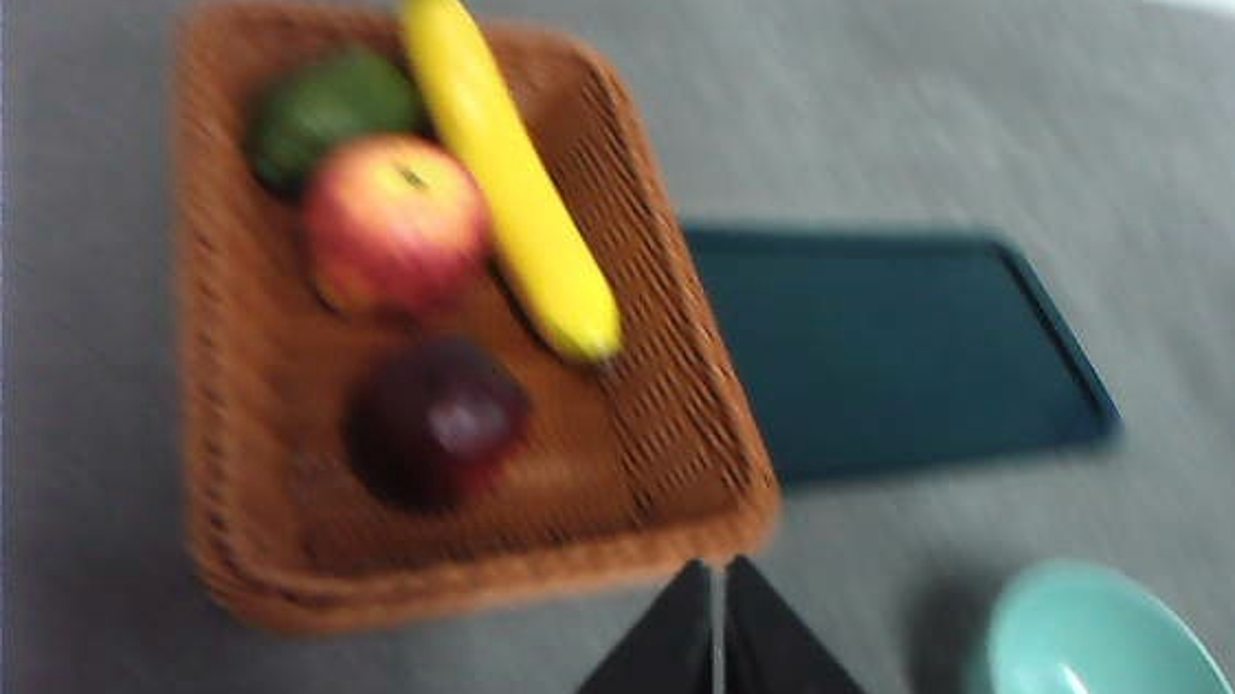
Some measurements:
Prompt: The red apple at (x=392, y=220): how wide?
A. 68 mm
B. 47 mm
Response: A

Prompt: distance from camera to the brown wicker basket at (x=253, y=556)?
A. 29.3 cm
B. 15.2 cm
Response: A

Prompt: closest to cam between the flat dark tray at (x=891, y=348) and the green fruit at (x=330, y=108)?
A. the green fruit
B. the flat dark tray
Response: A

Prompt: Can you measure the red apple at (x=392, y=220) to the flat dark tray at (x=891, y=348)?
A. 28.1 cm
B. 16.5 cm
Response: A

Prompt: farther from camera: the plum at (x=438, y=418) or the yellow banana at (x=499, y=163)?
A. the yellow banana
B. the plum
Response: A

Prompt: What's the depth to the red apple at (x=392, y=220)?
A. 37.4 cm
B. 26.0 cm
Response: A

